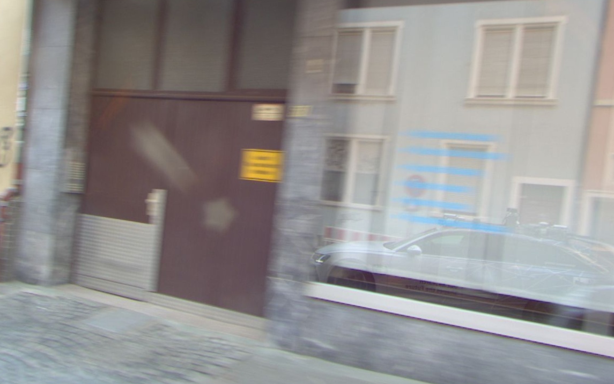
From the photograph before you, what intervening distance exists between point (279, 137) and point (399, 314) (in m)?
2.03

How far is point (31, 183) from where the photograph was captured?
20.1 ft

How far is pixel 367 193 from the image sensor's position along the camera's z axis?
508 centimetres

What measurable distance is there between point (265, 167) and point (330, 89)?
1.09m

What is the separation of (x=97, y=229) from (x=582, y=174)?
16.7 feet

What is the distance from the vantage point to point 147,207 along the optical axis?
5.90m

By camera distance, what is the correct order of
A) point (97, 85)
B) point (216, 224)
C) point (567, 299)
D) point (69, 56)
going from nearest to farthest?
point (567, 299) < point (216, 224) < point (69, 56) < point (97, 85)

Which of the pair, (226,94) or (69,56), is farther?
(69,56)

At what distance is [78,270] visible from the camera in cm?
624

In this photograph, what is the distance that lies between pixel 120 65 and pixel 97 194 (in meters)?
1.50

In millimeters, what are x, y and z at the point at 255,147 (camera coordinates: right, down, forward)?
(-530, -432, 5353)

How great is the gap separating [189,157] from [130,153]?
0.84m

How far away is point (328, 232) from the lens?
16.6ft

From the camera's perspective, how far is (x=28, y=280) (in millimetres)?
6096

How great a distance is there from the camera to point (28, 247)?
241 inches

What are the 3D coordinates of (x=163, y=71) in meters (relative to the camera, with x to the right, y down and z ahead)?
(-1.60, -1.28, 5.86)

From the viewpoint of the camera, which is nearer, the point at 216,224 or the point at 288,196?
the point at 288,196

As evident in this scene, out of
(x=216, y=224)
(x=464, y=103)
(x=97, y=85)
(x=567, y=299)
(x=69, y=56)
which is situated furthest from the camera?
(x=97, y=85)

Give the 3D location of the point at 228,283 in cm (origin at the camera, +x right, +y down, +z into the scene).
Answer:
(-81, 90, 537)

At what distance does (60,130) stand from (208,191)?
195 centimetres

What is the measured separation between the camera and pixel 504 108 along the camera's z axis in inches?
182

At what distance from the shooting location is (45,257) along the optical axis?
5.98 metres

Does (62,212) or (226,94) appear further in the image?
(62,212)
